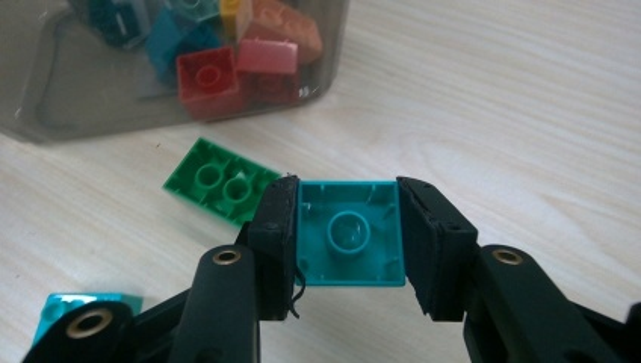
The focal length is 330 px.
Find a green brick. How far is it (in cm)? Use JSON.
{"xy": [218, 182], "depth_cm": 15.6}
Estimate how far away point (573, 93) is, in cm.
20.5
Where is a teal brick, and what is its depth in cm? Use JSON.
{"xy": [349, 242], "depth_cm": 9.5}
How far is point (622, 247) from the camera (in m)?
0.16
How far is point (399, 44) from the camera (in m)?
0.22
